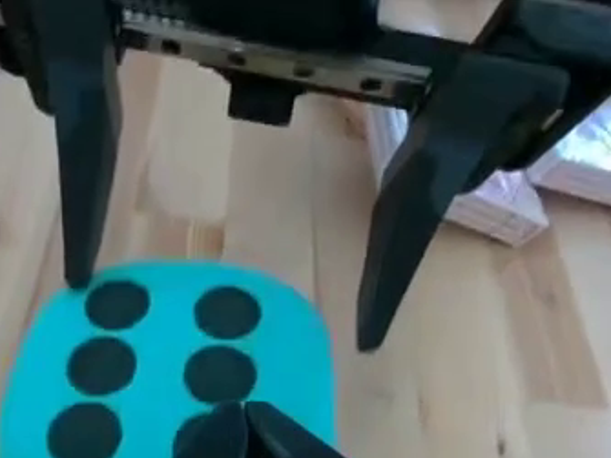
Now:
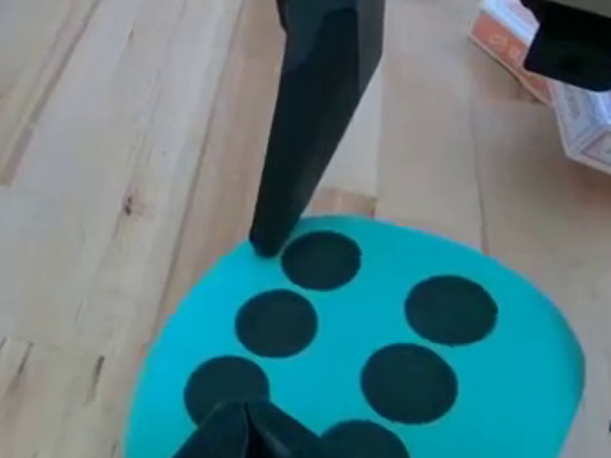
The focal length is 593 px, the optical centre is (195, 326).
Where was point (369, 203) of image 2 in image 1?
[217, 228]
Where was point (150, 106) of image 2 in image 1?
[18, 139]
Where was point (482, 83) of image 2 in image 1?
[319, 122]
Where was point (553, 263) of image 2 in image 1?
hidden
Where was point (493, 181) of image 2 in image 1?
[325, 210]
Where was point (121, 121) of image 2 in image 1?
out of view
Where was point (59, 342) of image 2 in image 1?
out of view
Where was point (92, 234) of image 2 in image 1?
out of view
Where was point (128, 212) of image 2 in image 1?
out of view
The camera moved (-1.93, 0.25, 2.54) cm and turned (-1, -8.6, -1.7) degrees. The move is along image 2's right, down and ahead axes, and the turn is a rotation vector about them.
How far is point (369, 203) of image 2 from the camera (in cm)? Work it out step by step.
In image 1: (217, 228)
Lens distortion: small
Without the rotation = (217, 228) rotated by (1, 8.6, 1.7) degrees = (311, 218)
Shift in x = 311 - 369 = -58 px
Pixels from centre = 311 - 195 = 116 px
Depth = (focal length · move right - pixels from centre · move ahead) / shift = (593 · (-1.93) - 116 · 2.54) / (-58) = (-1144.49 - 294.64) / (-58) = -1439.13 / (-58) = 24.8 cm
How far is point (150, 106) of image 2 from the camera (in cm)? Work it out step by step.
In image 1: (18, 139)
Lens distortion: small
Without the rotation = (18, 139) rotated by (1, 8.6, 1.7) degrees = (116, 130)
Shift in x = 116 - 150 = -34 px
Pixels from centre = 116 - 195 = -79 px
Depth = (focal length · move right - pixels from centre · move ahead) / shift = (593 · (-1.93) - (-79) · 2.54) / (-34) = (-1144.49 - (-200.66)) / (-34) = -943.83 / (-34) = 27.8 cm
